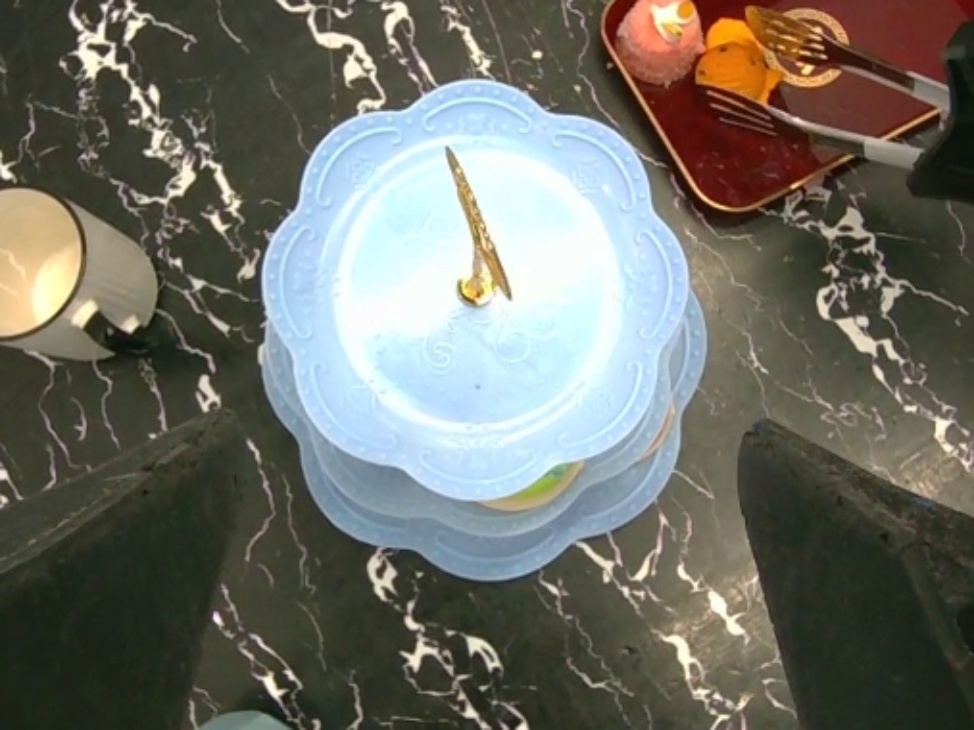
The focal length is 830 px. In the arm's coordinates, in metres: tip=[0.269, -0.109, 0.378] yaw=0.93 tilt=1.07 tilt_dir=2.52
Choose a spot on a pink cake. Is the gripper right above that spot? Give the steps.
Pink cake: at (661, 29)
Spot straight below the gripper: (508, 456)
Offset right in the picture ~ 0.092 m
Offset up in the picture ~ 0.268 m
Picture right, in the arm's axes = (cos(yaw), sin(yaw)) = (cos(0.93), sin(0.93)) = (0.598, 0.802)
Picture up, in the arm's axes = (-sin(yaw), cos(yaw)) = (-0.802, 0.598)
Move = offset right * picture right + offset up * picture up = 0.092 * (0.598, 0.802) + 0.268 * (-0.802, 0.598) = (-0.160, 0.234) m
Target = tip + move = (0.269, -0.109) + (-0.160, 0.234) = (0.109, 0.125) m
Distance to move = sqrt((-0.160)**2 + 0.234**2) = 0.283 m
Lined up (within 0.02 m)? 0.283 >= 0.02, so no
